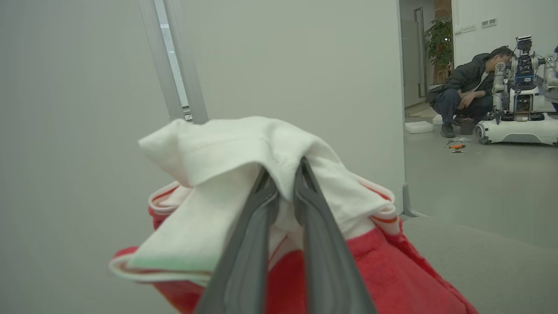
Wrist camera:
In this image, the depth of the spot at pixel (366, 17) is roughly 82.5 cm.
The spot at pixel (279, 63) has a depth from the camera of 64.3 cm.
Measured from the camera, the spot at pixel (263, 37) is 60.8 cm away.
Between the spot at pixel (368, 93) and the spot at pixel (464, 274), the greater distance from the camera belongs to the spot at pixel (368, 93).
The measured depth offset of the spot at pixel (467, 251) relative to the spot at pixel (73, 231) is 11.6 cm.
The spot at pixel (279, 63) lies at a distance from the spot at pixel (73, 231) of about 64.6 cm.
